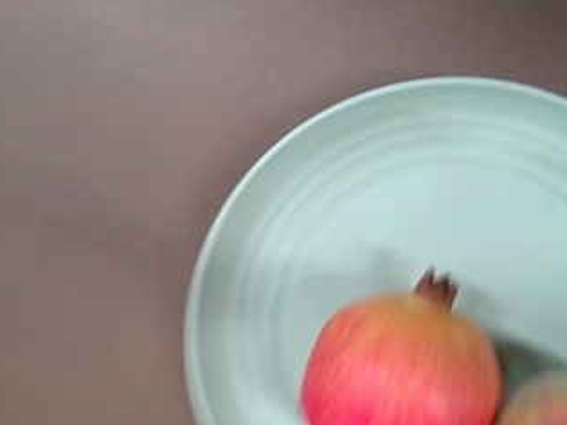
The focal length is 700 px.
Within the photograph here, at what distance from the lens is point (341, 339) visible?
0.27 m

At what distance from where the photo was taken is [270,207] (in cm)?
30.7

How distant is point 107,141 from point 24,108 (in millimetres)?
45

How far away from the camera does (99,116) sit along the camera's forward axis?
13.24 inches

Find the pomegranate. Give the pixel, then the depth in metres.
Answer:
[402, 389], 0.250 metres

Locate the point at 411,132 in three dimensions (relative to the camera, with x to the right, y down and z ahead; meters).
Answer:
(0.055, -0.034, 0.298)

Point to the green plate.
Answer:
[287,224]

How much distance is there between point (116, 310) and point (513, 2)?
23.0cm

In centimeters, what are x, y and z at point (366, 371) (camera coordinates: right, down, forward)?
(3.1, 5.9, 25.4)

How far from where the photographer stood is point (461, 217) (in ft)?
0.98

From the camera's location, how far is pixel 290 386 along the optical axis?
12.41 inches

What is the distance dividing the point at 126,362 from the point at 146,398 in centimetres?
2.0

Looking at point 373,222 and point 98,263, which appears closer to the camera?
point 373,222

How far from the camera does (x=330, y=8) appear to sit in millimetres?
311

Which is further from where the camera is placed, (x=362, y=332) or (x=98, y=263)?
(x=98, y=263)

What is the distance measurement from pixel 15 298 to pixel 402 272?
19.2 centimetres

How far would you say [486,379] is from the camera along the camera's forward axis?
260 millimetres

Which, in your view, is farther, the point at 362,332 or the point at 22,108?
the point at 22,108

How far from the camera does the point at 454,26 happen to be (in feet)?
0.98
